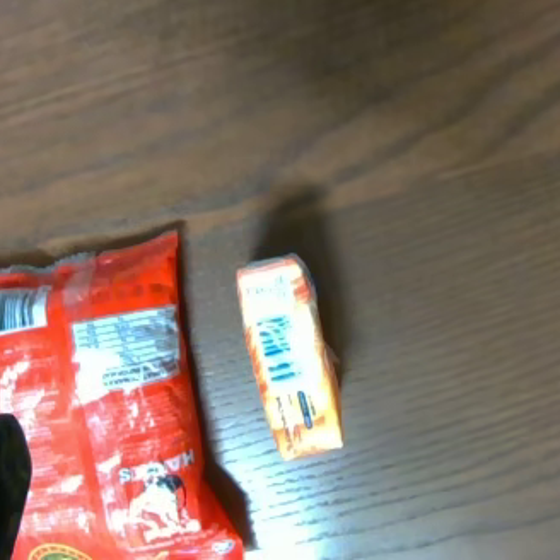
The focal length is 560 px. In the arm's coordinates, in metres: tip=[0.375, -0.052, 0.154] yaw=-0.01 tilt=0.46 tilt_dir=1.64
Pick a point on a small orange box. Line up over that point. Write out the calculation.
Small orange box: at (291, 355)
Spot straight below the gripper: (304, 352)
Offset right in the picture ≈ -0.005 m
Offset up in the picture ≈ -0.001 m
Picture right, in the arm's axes = (cos(yaw), sin(yaw)) = (cos(-0.01), sin(-0.01)) = (1.000, -0.010)
Picture up, in the arm's axes = (-sin(yaw), cos(yaw)) = (0.010, 1.000)
Move = offset right × picture right + offset up × picture up = -0.005 × (1.000, -0.010) + (-0.001) × (0.010, 1.000) = (-0.005, -0.001) m
New position = tip + move = (0.375, -0.052) + (-0.005, -0.001) = (0.370, -0.053) m
Distance to move = √((-0.005)² + (-0.001)²) = 0.005 m
Already lined up (within 0.02 m)? 0.005 < 0.02, so yes
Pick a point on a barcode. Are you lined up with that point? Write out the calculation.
Barcode: at (4, 311)
Spot straight below the gripper: (304, 352)
Offset right in the picture ≈ -0.128 m
Offset up in the picture ≈ 0.012 m
Picture right, in the arm's axes = (cos(yaw), sin(yaw)) = (cos(-0.01), sin(-0.01)) = (1.000, -0.010)
Picture up, in the arm's axes = (-sin(yaw), cos(yaw)) = (0.010, 1.000)
Move = offset right × picture right + offset up × picture up = -0.128 × (1.000, -0.010) + 0.012 × (0.010, 1.000) = (-0.128, 0.013) m
New position = tip + move = (0.375, -0.052) + (-0.128, 0.013) = (0.247, -0.039) m
Distance to move = √((-0.128)² + 0.013²) = 0.129 m
Lined up (within 0.02 m)? 0.129 ≥ 0.02, so no
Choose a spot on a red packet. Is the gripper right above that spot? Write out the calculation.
Red packet: at (86, 405)
Spot straight below the gripper: (304, 352)
Offset right in the picture ≈ -0.091 m
Offset up in the picture ≈ -0.027 m
Picture right, in the arm's axes = (cos(yaw), sin(yaw)) = (cos(-0.01), sin(-0.01)) = (1.000, -0.010)
Picture up, in the arm's axes = (-sin(yaw), cos(yaw)) = (0.010, 1.000)
Move = offset right × picture right + offset up × picture up = -0.091 × (1.000, -0.010) + (-0.027) × (0.010, 1.000) = (-0.091, -0.026) m
New position = tip + move = (0.375, -0.052) + (-0.091, -0.026) = (0.284, -0.078) m
Distance to move = √((-0.091)² + (-0.026)²) = 0.095 m
Lined up (within 0.02 m)? 0.095 ≥ 0.02, so no
